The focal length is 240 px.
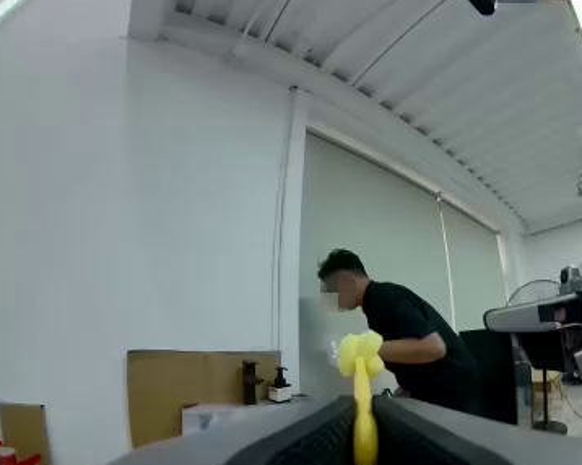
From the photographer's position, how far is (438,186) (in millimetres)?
2500

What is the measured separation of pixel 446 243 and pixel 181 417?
272.5 cm

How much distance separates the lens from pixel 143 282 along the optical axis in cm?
96.3

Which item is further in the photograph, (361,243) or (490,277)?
(490,277)

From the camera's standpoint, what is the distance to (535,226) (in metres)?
3.078

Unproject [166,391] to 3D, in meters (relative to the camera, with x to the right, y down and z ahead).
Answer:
(-0.504, 0.565, 0.804)

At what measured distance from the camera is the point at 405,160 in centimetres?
225.7

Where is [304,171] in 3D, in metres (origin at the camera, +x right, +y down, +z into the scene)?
(0.091, -0.441, 1.799)

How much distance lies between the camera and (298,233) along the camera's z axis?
1.332m

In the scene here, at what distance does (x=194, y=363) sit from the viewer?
0.884 m

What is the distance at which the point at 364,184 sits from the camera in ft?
6.722

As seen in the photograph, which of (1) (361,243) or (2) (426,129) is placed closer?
(1) (361,243)

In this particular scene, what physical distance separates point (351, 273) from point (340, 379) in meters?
0.746

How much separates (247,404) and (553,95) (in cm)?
318.9

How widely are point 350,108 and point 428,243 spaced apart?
4.793 feet

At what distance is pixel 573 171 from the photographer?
1943mm

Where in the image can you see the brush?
(361,384)

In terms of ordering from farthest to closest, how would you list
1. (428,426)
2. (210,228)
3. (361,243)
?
(361,243) > (210,228) > (428,426)
